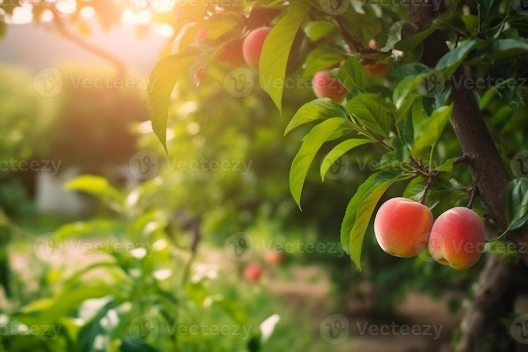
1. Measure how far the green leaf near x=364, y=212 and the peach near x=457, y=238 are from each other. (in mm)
108 millimetres
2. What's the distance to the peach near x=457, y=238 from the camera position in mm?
838 millimetres
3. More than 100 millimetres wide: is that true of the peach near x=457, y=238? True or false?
false
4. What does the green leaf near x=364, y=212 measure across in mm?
29 millimetres
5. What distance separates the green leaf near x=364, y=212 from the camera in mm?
859 millimetres
